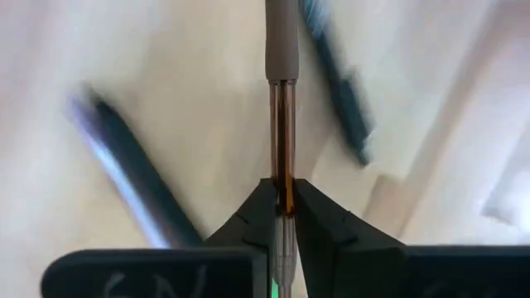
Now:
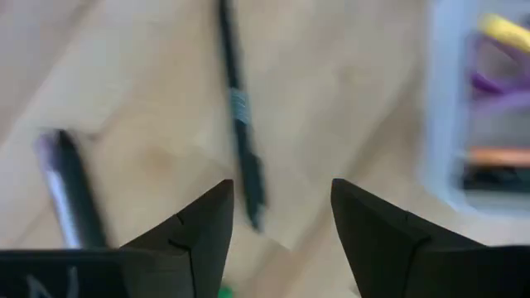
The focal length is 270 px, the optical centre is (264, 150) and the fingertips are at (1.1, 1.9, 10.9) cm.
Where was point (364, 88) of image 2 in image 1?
out of view
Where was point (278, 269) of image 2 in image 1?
[393, 204]
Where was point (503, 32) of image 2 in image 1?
out of view
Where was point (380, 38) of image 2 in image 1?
out of view
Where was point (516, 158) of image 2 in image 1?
out of view
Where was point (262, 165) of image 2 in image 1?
[356, 84]
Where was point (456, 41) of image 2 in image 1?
out of view
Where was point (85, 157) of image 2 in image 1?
[129, 115]
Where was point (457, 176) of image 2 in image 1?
out of view
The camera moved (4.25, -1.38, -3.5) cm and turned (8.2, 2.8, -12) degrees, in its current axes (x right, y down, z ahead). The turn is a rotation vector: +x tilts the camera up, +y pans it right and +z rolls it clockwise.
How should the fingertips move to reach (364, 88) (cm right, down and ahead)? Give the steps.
Same point in image 1: out of view, so can't triangulate
Depth by eye ~ 16.9 cm
Right of the camera = (x - centre x) * depth / focal length = (364 - 264) * 16.9 / 270 = 6.3 cm
Down from the camera = (y - centre y) * depth / focal length = (88 - 150) * 16.9 / 270 = -3.9 cm
Offset = (right, down, depth) - fingertips = (6.3, -3.9, 16.9) - (1.1, 1.9, 10.9) = (5.2, -5.8, 6.0) cm
Would closing now pinch that exact spot? no
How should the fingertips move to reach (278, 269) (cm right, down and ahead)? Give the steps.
Same point in image 1: (393, 204)
Lens distortion: small
With the camera's turn undone = (393, 204) rotated by (-8.2, -2.8, 12) degrees = (364, 269)
Parallax in x = 364 - 278 = 86 px
Pixels from centre = 364 - 264 = 100 px
Depth = (focal length * move right - pixels from centre * move ahead) / parallax = (270 * 4.25 - 100 * (-3.5)) / 86 = (1147.5 - (-350)) / 86 = 1497.5 / 86 = 17.4 cm
Right of the camera = (x - centre x) * depth / focal length = (278 - 264) * 17.4 / 270 = 0.9 cm
Down from the camera = (y - centre y) * depth / focal length = (269 - 150) * 17.4 / 270 = 7.7 cm
Offset = (right, down, depth) - fingertips = (0.9, 7.7, 17.4) - (1.1, 1.9, 10.9) = (-0.2, 5.8, 6.5) cm
Would closing now pinch that exact spot? no
